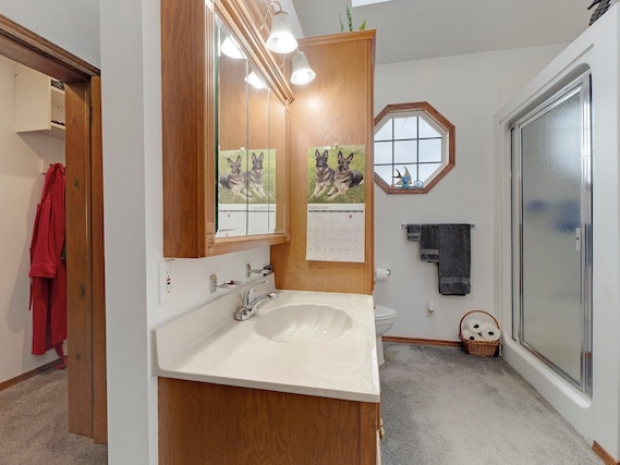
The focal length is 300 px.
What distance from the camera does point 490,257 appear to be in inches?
112

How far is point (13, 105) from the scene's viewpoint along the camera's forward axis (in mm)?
2136

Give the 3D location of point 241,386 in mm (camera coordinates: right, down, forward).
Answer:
(-184, 410, 795)

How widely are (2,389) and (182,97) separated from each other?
255cm

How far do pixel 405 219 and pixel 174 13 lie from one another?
8.35 feet

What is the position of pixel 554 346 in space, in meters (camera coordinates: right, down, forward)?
(1.63, 0.77, 2.05)

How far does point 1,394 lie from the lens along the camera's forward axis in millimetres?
1953

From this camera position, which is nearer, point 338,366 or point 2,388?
point 338,366

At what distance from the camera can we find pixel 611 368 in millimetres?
1501

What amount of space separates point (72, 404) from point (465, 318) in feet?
9.83

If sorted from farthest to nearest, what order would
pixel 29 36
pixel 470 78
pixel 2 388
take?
pixel 470 78 > pixel 2 388 > pixel 29 36

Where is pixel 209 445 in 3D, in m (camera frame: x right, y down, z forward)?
(-0.28, 0.60, 0.84)

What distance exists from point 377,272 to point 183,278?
210 centimetres

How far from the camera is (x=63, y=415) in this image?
1.76 meters

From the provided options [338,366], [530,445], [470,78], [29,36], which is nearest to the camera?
[338,366]

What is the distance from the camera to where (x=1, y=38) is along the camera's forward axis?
1074 millimetres

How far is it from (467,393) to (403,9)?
2987 millimetres

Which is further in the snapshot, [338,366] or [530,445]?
[530,445]

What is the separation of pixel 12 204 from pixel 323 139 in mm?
2310

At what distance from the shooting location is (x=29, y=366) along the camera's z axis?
221 centimetres

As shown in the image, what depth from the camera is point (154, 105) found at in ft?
2.83

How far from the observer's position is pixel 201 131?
86cm

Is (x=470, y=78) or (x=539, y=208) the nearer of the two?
(x=539, y=208)
